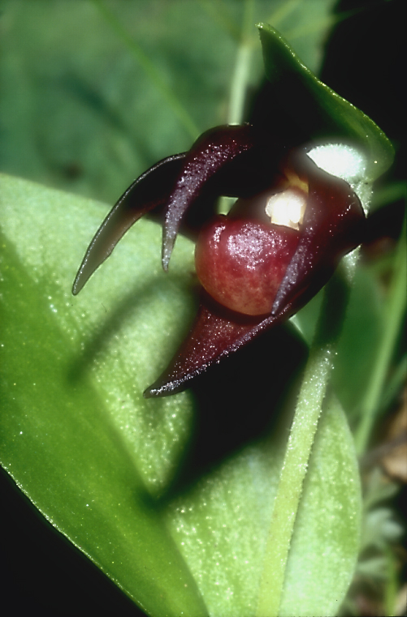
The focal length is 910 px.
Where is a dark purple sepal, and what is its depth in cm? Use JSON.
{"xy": [295, 288], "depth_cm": 10.0}
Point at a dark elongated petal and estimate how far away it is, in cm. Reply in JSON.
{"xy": [322, 231], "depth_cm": 10.3}
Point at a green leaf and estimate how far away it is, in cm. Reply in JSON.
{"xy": [320, 103], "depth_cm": 10.9}
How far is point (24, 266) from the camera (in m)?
0.13
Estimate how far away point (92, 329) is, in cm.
13.3
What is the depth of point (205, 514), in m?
0.13
